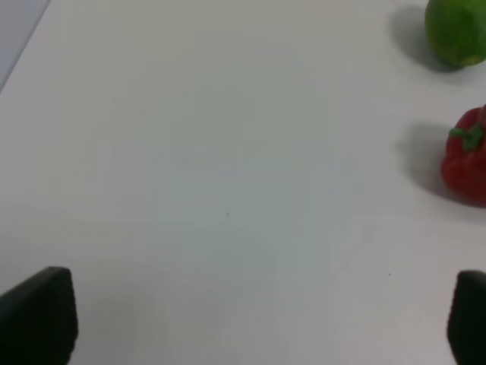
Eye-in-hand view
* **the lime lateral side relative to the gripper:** Right
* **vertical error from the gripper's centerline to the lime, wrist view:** Up 0.04 m
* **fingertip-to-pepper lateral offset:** Right 0.18 m
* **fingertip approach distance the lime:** 0.34 m
